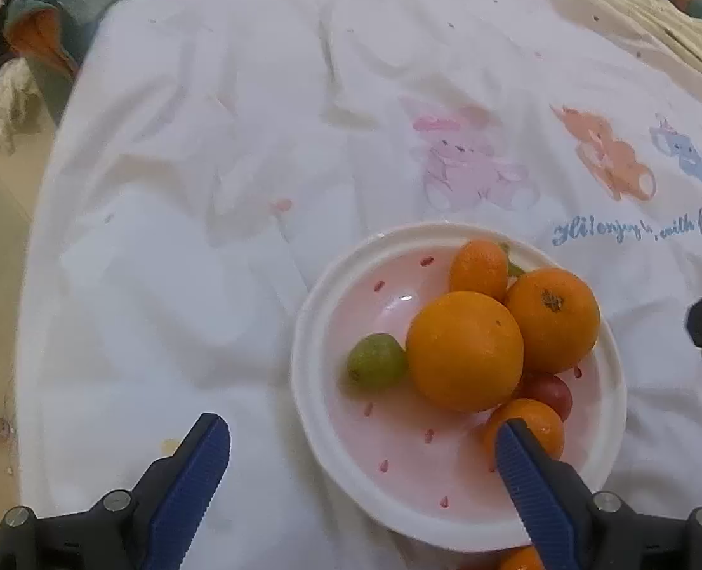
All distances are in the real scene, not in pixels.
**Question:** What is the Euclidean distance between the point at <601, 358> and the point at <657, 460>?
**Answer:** 8.0 cm.

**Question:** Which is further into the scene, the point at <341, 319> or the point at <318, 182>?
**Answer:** The point at <318, 182>.

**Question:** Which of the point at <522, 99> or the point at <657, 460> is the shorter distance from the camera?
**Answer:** The point at <657, 460>.

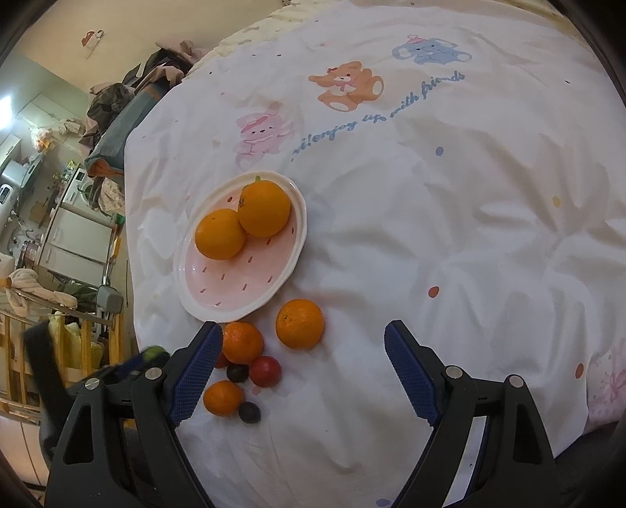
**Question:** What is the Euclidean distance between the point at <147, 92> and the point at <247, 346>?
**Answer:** 94.6 cm.

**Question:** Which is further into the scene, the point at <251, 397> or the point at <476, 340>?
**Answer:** The point at <251, 397>.

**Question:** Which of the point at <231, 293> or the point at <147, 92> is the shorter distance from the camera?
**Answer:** The point at <231, 293>.

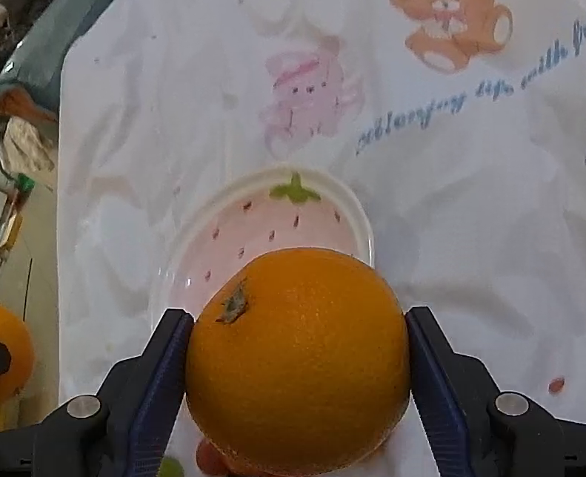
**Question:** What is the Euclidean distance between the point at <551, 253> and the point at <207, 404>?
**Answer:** 21.7 cm.

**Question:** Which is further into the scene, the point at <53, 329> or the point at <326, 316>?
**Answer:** The point at <53, 329>.

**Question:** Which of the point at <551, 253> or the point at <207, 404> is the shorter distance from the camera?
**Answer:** The point at <207, 404>.

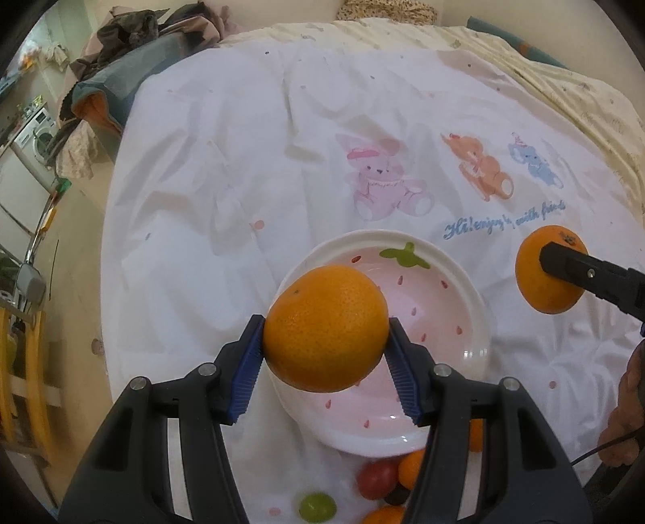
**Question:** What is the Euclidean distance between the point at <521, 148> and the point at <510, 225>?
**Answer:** 21.5 cm.

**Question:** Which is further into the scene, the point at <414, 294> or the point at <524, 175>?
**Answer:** The point at <524, 175>.

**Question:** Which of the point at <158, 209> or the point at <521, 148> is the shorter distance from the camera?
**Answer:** The point at <158, 209>.

